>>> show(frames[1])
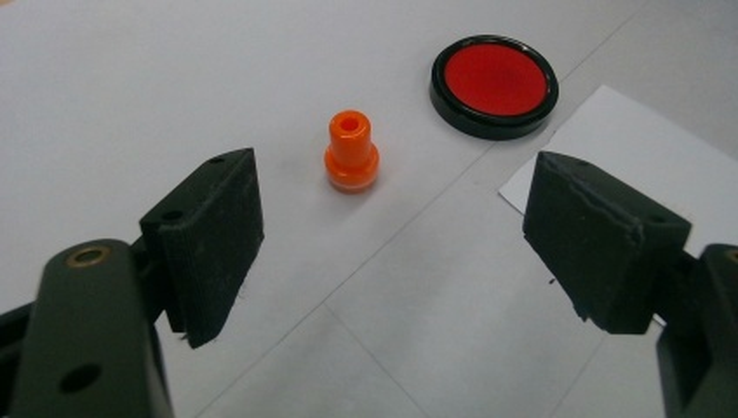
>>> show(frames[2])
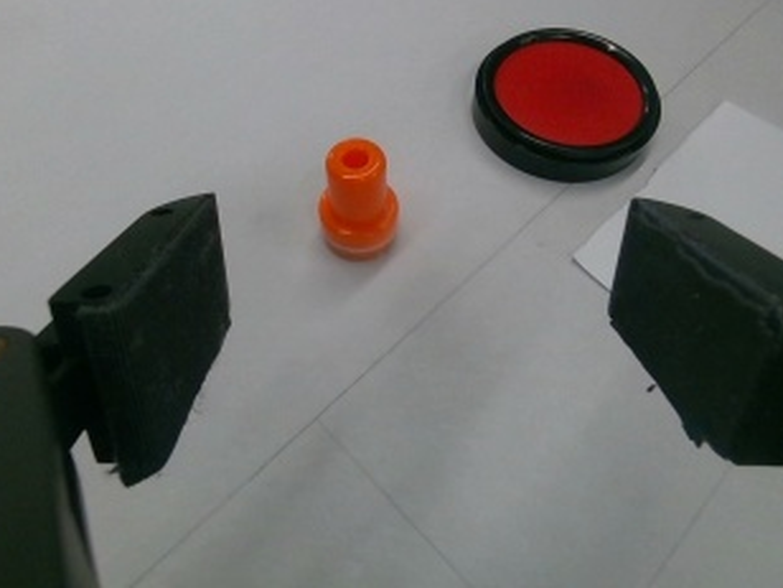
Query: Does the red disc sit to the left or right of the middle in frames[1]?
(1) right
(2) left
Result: 1
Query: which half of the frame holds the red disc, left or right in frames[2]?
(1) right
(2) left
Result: 1
